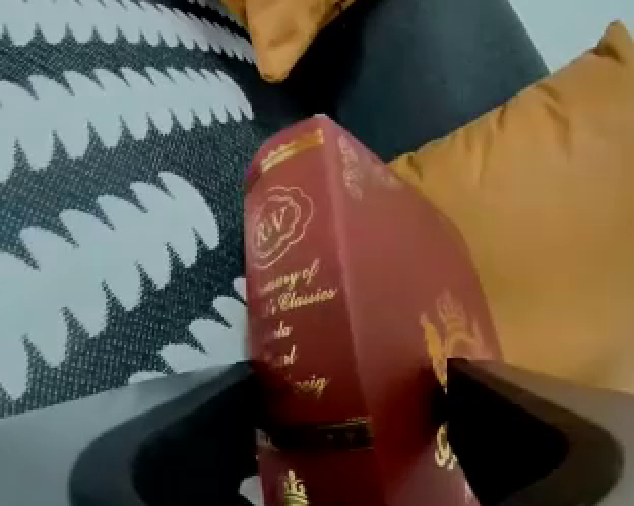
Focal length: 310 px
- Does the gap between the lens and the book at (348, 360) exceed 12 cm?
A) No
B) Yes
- A
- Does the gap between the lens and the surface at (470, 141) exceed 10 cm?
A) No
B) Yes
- B
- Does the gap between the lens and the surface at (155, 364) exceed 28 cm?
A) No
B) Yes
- A
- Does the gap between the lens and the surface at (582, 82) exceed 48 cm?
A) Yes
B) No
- B
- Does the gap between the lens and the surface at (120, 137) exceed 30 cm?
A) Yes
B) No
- B
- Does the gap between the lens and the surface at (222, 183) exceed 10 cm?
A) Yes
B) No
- A
